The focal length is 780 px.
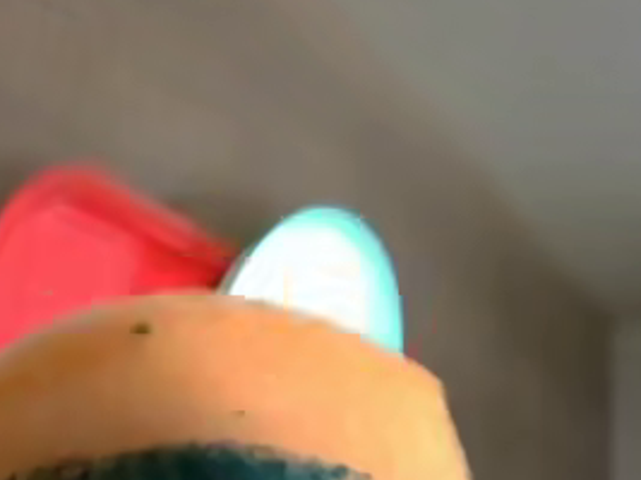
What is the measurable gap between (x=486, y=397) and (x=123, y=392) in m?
0.69

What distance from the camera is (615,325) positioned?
1.12 m

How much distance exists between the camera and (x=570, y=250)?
910 millimetres

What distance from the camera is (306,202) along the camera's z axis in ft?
1.65

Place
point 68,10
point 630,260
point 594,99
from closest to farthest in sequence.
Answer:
point 68,10, point 594,99, point 630,260

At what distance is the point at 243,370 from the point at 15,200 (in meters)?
0.27

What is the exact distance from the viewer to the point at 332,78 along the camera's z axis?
54.1cm

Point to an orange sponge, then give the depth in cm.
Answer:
(195,471), 5.9 cm

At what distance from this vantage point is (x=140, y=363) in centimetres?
6.5

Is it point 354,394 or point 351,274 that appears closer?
point 354,394

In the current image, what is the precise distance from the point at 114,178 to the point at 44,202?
46mm

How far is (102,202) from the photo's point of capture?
0.34 metres

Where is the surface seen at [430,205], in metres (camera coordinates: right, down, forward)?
(0.086, -0.027, 0.656)

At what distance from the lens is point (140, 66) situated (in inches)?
15.21

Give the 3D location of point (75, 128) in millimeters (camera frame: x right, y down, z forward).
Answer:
(-111, -51, 347)

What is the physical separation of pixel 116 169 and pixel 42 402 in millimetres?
314

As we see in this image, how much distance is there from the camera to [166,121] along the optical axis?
399 mm

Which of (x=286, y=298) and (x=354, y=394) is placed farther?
(x=286, y=298)
